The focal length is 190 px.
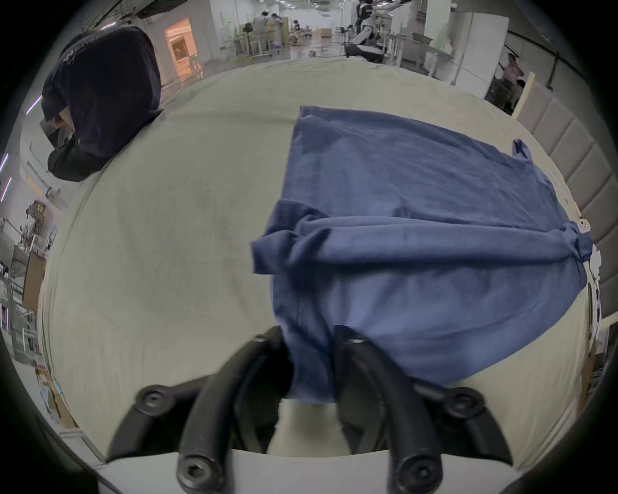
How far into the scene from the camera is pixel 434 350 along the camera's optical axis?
0.124m

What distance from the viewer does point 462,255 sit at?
14.0 cm

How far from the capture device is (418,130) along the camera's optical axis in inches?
7.66

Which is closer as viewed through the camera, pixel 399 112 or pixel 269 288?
pixel 269 288

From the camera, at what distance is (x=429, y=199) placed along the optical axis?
0.506 ft

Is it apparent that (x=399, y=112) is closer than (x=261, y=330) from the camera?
No

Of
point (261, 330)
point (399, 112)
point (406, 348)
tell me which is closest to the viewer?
point (261, 330)

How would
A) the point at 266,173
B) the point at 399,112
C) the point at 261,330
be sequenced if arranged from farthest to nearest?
1. the point at 399,112
2. the point at 266,173
3. the point at 261,330

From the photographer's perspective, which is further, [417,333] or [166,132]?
[166,132]

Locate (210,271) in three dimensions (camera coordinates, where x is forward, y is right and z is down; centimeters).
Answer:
(12.5, -7.4, 1.8)

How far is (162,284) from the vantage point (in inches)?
4.82

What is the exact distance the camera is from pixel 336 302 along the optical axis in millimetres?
144

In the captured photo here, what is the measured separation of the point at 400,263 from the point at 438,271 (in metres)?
0.045

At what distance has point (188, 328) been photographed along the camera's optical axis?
10.8 cm

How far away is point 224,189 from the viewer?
159mm

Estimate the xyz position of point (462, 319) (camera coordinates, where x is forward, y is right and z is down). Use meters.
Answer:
(0.127, 0.144, 0.068)

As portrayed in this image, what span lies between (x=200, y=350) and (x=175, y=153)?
0.261m

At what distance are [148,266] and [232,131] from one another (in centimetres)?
19.7

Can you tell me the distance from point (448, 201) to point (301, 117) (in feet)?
0.653

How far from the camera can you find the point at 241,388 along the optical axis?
0.205ft

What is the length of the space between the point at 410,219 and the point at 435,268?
0.053 m

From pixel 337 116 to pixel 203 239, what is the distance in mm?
213

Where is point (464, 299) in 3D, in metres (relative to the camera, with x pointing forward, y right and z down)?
(0.134, 0.150, 0.051)
